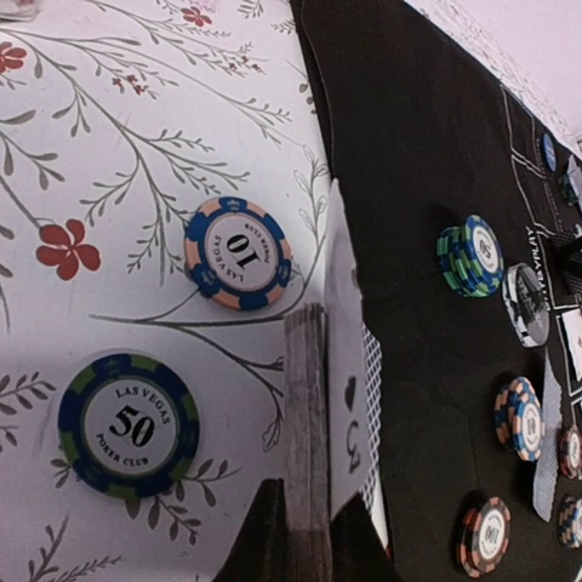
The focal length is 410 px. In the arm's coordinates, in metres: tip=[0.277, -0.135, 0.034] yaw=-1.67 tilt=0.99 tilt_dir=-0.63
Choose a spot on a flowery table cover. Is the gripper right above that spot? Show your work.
Flowery table cover: at (81, 126)
Going straight down, the gripper lands at: (247, 483)
Offset right in the picture ≈ -0.069 m
Offset up in the picture ≈ 0.104 m
Picture right, in the arm's axes = (cos(yaw), sin(yaw)) = (cos(-1.67), sin(-1.67)) = (-0.099, -0.995)
Picture up, in the arm's axes = (-sin(yaw), cos(yaw)) = (0.995, -0.099)
Move = offset right × picture right + offset up × picture up = -0.069 × (-0.099, -0.995) + 0.104 × (0.995, -0.099) = (0.110, 0.058) m
Target = tip + move = (0.277, -0.135) + (0.110, 0.058) = (0.387, -0.077) m
Distance to move = √(0.110² + 0.058²) = 0.124 m
Lined up (within 0.02 m)? 0.124 ≥ 0.02, so no
